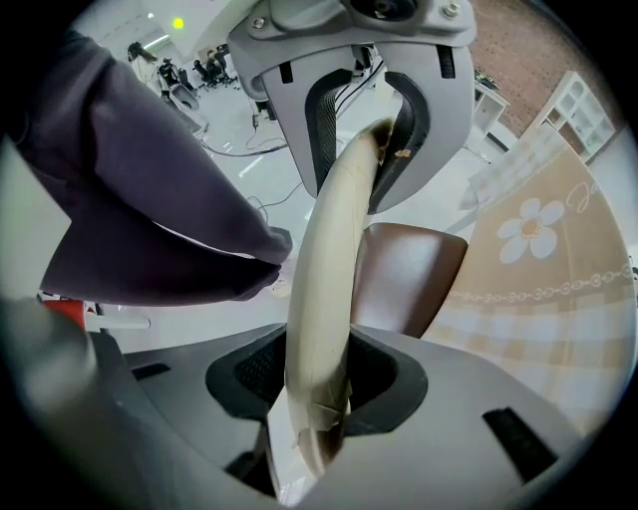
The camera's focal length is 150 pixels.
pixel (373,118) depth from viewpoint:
1107 millimeters
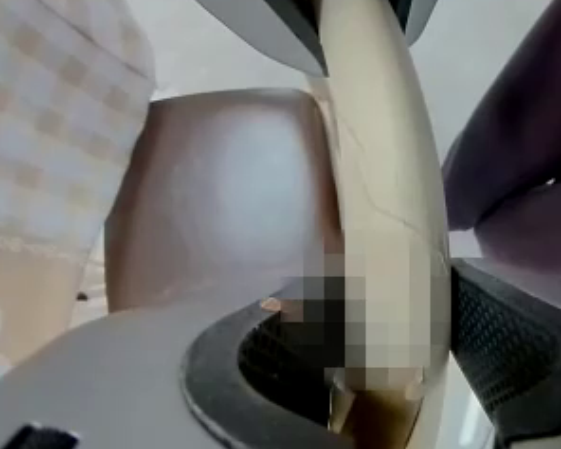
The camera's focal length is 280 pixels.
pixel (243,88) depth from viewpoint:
861 millimeters
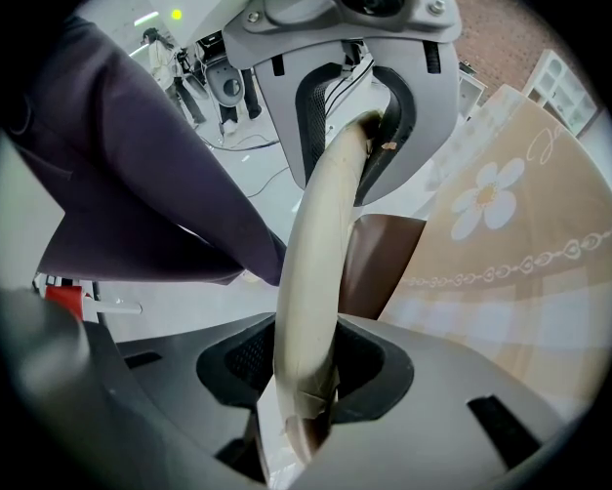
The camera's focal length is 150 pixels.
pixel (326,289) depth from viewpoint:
78 millimeters
